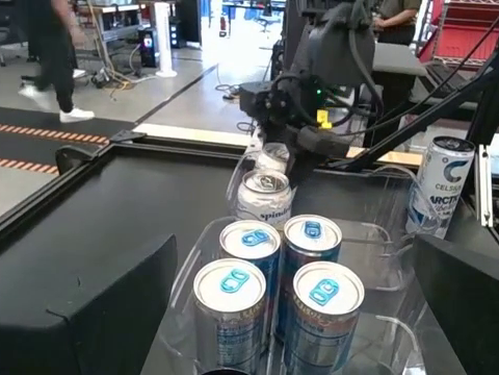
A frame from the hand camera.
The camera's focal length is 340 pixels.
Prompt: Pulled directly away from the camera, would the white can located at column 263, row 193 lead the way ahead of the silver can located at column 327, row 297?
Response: yes

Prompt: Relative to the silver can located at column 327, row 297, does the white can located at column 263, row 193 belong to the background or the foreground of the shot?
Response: the background

